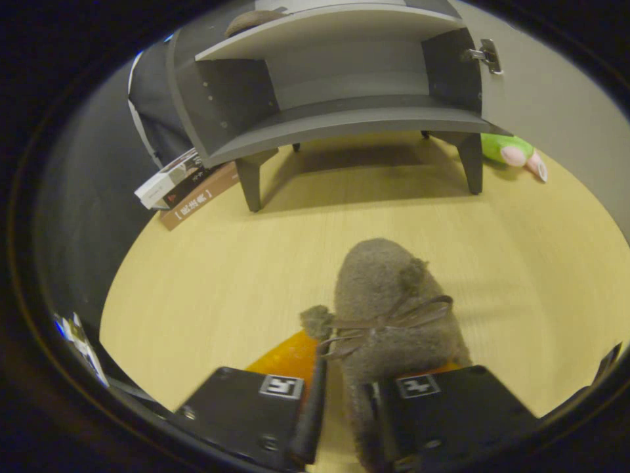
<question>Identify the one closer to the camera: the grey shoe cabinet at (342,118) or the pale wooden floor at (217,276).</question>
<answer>The grey shoe cabinet is closest.</answer>
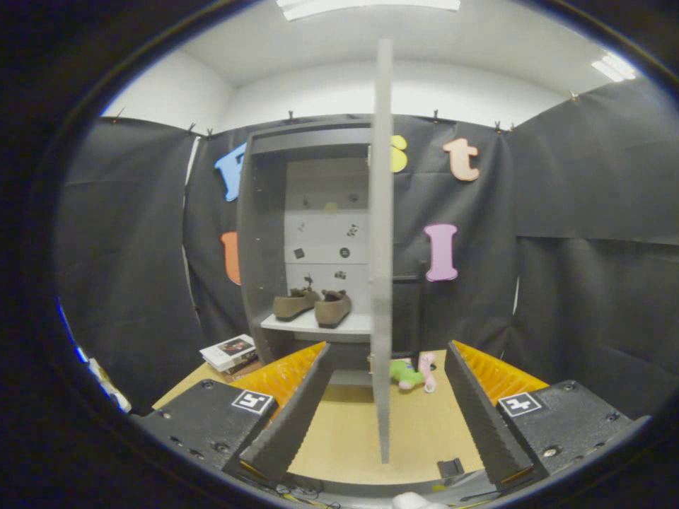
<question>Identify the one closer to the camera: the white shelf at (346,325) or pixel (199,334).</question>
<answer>The white shelf at (346,325) is closest.</answer>
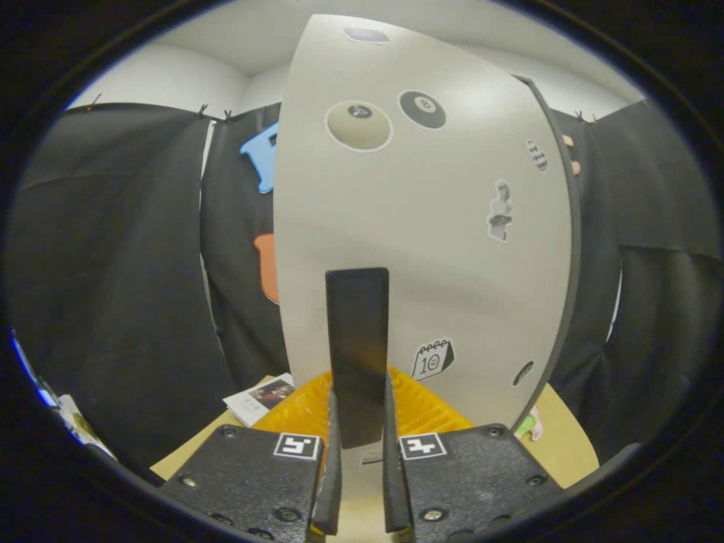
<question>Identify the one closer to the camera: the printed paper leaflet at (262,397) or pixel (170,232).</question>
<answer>The printed paper leaflet at (262,397) is closest.</answer>
